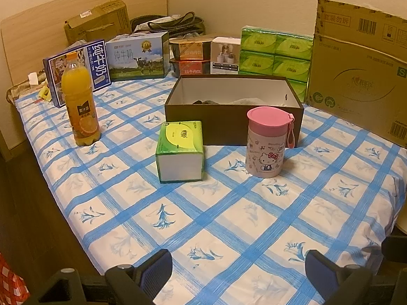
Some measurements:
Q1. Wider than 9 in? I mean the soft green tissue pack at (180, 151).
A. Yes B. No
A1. B

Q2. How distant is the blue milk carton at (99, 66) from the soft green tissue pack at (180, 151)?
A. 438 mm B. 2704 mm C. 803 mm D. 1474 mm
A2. C

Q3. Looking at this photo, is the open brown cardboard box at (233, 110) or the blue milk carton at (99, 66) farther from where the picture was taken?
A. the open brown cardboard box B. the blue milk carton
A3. B

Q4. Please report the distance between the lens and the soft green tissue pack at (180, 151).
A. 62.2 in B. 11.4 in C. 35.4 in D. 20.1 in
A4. D

